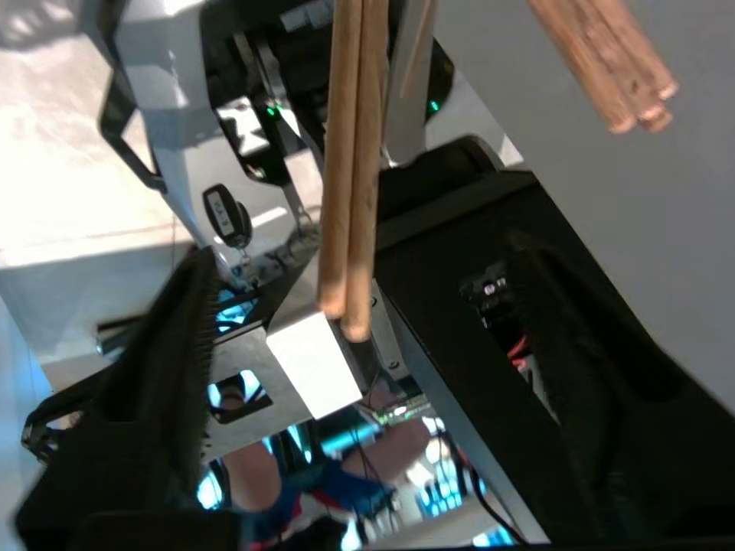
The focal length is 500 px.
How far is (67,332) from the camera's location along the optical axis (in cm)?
123.8

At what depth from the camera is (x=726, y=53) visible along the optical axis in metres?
0.16

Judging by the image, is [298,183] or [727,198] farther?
[298,183]

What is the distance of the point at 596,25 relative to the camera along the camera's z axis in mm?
146

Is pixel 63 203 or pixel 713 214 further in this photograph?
pixel 63 203

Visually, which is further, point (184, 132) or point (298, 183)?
point (298, 183)

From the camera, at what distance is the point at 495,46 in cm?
22.5

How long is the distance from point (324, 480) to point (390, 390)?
114.5 cm

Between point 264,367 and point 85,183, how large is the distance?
2.275 ft

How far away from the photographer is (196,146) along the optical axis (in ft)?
1.94

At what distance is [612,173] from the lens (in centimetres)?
19.2

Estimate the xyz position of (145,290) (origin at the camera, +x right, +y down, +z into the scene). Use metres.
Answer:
(-0.571, 0.038, 1.229)

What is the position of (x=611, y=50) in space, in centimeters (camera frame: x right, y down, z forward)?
(6.8, -6.3, 14.6)

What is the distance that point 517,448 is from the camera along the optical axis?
277mm

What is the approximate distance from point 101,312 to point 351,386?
1.03 meters

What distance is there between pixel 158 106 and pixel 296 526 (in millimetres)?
1263

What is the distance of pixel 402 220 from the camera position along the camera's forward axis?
0.42 m
